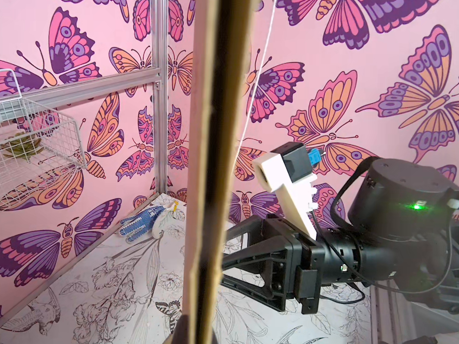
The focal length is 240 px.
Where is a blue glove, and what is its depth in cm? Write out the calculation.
Location: (139, 223)
Opposite edges: (121, 235), (164, 207)
Span in the image = √((164 - 121)² + (235 - 207)²) = 51 px
True span ≈ 16.1 cm
Depth = focal length × true span / span in the image = 240 × 16.1 / 51 = 75.8 cm
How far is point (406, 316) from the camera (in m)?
0.581
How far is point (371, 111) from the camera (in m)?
0.526
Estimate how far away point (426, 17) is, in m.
0.427
